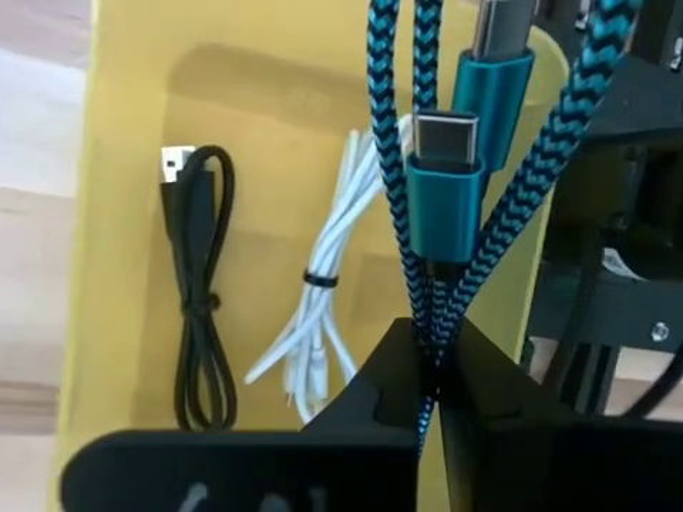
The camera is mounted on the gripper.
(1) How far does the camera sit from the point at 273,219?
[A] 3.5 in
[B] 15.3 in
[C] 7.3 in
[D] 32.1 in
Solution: [C] 7.3 in
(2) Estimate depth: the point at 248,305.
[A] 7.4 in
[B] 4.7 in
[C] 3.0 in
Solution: [A] 7.4 in
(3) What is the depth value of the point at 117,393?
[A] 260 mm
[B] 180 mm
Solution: [B] 180 mm
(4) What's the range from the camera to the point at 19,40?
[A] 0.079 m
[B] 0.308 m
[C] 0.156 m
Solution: [C] 0.156 m
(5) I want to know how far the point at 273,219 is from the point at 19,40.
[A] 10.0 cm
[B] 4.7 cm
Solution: [A] 10.0 cm
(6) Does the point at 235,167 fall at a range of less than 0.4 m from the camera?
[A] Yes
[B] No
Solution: [A] Yes
